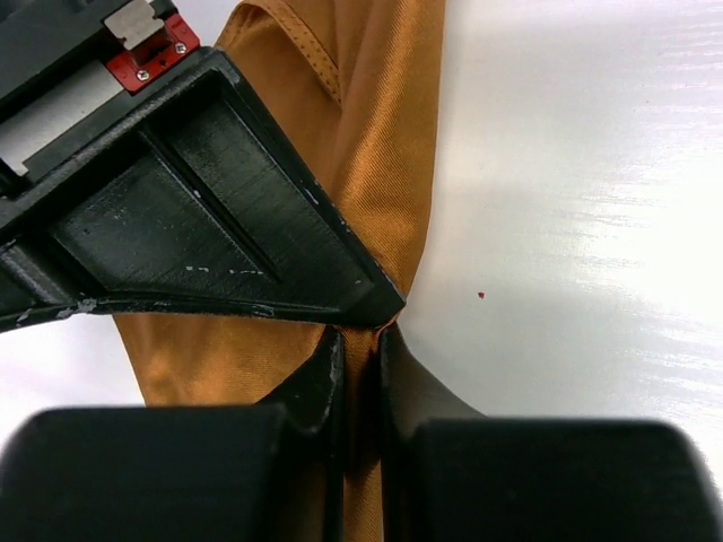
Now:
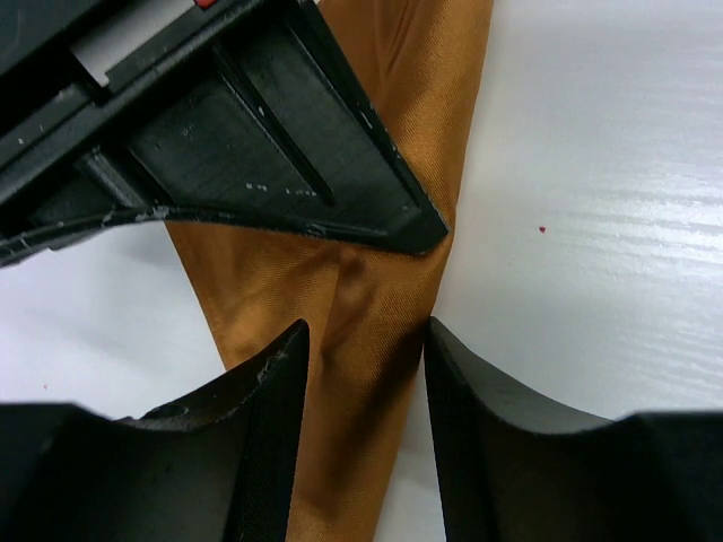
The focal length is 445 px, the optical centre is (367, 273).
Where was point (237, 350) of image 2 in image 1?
hidden
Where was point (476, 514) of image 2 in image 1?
on the gripper
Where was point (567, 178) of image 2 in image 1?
[503, 242]
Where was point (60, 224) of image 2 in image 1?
moved
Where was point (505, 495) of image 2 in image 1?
on the gripper
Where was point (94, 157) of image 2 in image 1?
moved
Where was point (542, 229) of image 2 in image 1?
[482, 295]
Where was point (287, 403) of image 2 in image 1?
on the gripper
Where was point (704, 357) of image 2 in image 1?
hidden
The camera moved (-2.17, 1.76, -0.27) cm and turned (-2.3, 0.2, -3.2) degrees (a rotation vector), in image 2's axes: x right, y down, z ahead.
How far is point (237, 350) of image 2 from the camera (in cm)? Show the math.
Same point in image 1: hidden, so can't triangulate
Depth by eye ≈ 19.5 cm
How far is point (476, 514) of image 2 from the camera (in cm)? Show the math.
Same point in image 1: it moves with the camera, so can't triangulate
Depth by eye ≈ 7.5 cm
